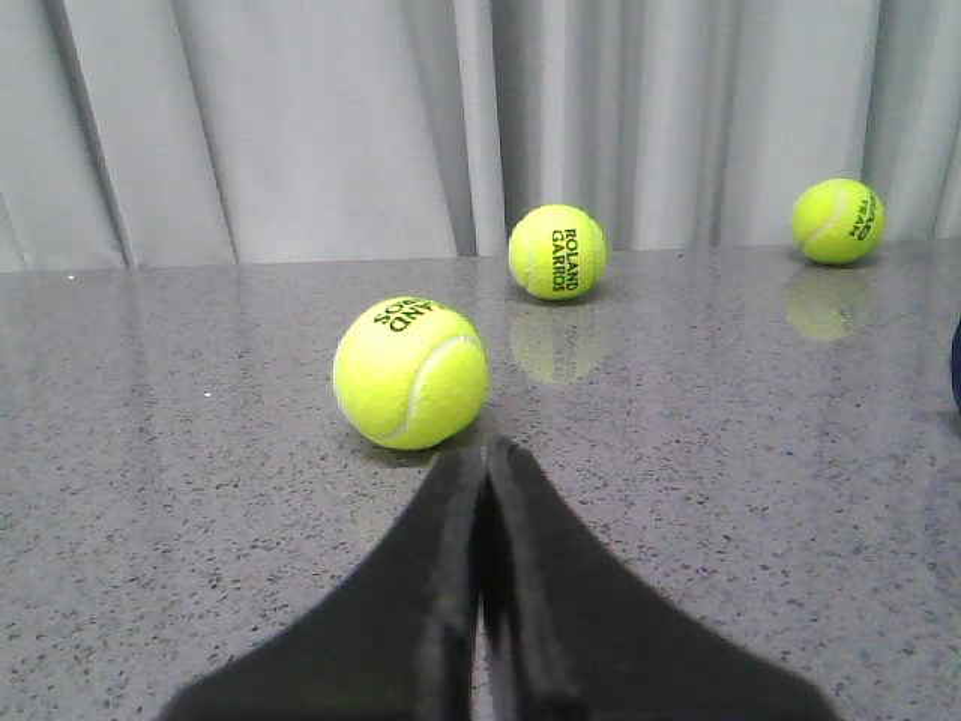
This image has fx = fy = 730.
The yellow tennis ball at [409, 379]: how wide? Reply in plain English. Answer: Maybe 6.7 centimeters.
What depth does the camera see the yellow tennis ball at [409, 379] at? Reply in plain English. Answer: I'd estimate 30.1 centimeters.
